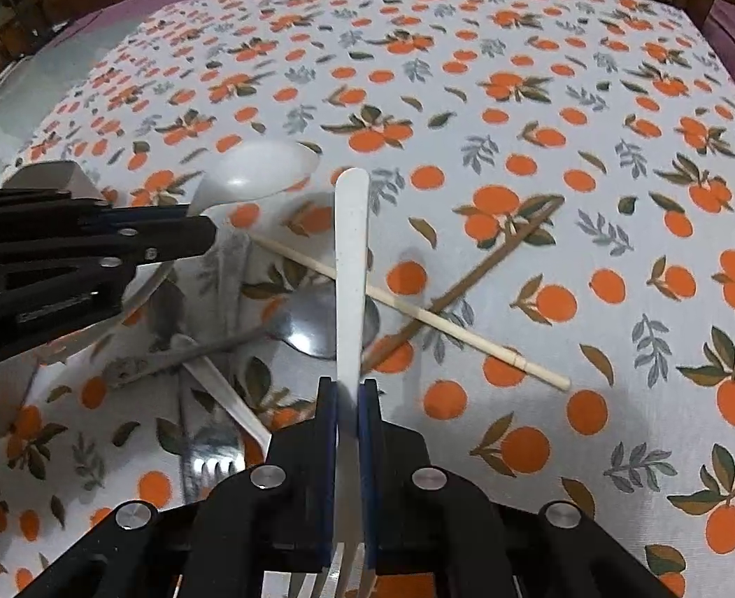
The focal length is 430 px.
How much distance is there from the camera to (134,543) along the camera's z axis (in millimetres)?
57

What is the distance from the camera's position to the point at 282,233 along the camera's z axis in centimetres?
25.3

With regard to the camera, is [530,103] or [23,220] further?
[530,103]

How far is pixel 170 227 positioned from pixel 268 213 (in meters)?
0.104

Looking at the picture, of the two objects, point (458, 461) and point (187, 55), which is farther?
point (187, 55)

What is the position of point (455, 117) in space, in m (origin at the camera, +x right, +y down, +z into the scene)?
(0.064, -0.129, 0.285)

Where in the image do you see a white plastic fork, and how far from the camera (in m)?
(351,262), 0.142 m

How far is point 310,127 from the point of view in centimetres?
30.2

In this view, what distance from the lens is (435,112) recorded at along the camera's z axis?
29.0 centimetres

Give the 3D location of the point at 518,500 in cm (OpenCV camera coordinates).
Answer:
(6.5, 8.6, 16.2)

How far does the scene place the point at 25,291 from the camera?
88mm

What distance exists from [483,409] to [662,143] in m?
0.242

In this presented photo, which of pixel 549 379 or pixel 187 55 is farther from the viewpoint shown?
pixel 187 55

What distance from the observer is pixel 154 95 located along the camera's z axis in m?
0.385

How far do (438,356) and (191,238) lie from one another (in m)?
0.125

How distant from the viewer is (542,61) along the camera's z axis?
31.2 centimetres

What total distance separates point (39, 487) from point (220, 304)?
0.169 metres

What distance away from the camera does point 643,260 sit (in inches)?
8.16

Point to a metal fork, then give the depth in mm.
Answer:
(208, 456), 191 mm
